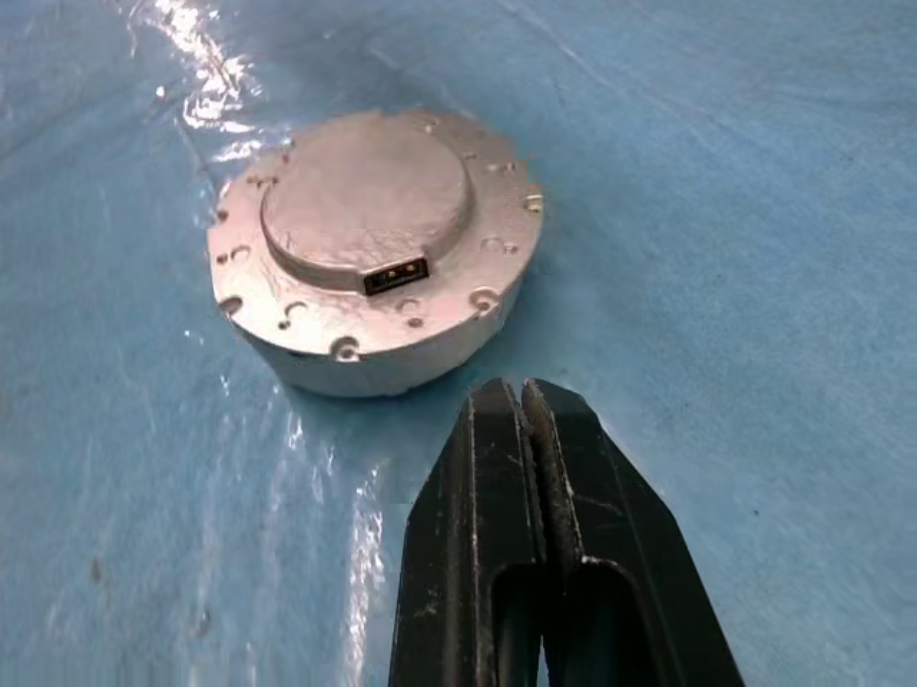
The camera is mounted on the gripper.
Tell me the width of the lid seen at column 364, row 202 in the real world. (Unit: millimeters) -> 96 millimeters.
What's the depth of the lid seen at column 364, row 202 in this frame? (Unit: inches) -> 6.3 inches.
